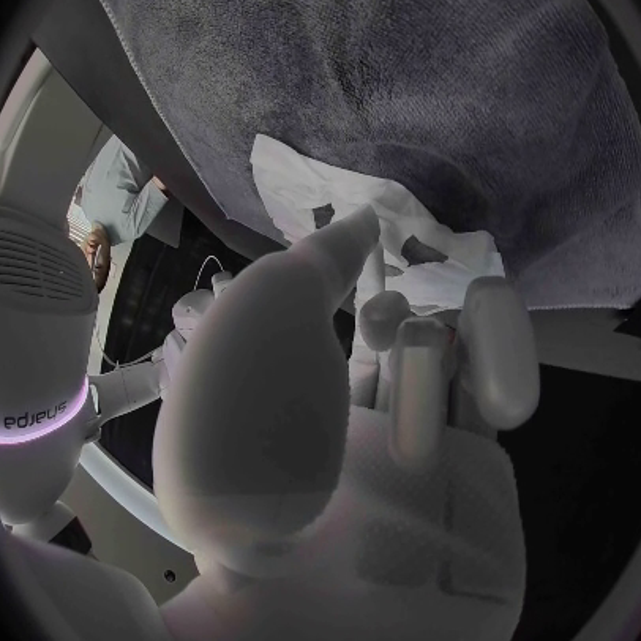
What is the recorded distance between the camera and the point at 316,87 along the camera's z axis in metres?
0.063

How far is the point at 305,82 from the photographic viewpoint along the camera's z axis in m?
0.063

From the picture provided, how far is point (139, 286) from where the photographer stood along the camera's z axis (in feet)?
3.641

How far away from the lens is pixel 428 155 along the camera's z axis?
0.218ft

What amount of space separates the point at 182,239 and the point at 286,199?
1424 millimetres

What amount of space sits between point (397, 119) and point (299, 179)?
0.080 meters

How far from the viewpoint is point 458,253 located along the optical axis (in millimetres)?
106

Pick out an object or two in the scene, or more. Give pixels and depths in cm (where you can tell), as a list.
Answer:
- mask (425, 220): 10.1 cm
- mat (409, 56)

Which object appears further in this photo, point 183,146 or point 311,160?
point 183,146

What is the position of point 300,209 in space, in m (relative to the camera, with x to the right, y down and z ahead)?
(-0.017, -0.072, 0.162)

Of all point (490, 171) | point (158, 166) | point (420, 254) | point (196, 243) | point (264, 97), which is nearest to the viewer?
point (490, 171)

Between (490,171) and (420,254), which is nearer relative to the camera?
(490,171)

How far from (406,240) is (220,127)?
137 mm

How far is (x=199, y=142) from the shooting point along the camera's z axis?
131 mm

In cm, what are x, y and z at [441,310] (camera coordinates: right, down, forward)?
(13.1, -0.8, 20.8)

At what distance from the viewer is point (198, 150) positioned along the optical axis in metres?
0.143

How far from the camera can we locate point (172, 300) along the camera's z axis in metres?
1.254

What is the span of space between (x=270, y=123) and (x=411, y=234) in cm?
9.6
